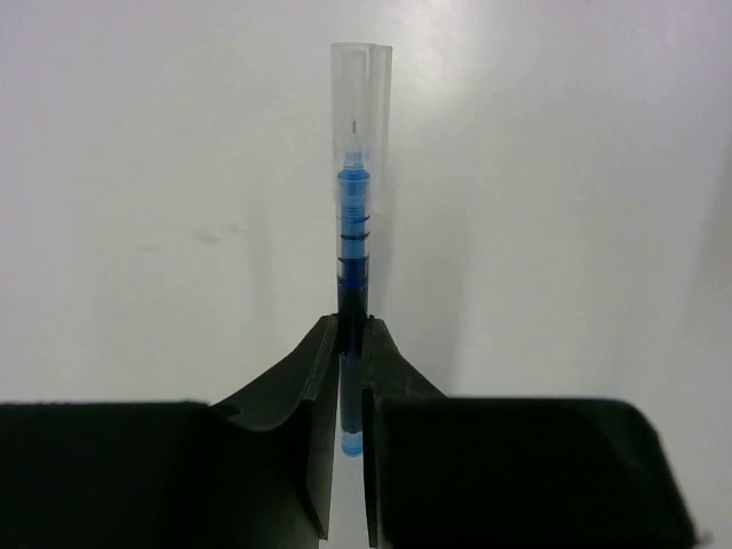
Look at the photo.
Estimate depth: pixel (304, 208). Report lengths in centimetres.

around 25.8 centimetres

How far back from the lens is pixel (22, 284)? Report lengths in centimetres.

around 29.0 centimetres

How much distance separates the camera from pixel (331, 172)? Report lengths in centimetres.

around 25.2 centimetres

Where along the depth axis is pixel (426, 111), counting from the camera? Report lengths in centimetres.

around 23.9 centimetres

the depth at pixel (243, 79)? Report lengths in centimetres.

around 24.5 centimetres

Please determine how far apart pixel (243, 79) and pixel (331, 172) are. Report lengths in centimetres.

around 6.9 centimetres

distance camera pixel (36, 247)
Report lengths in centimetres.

around 28.3 centimetres

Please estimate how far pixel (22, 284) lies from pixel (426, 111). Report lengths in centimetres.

around 27.9 centimetres

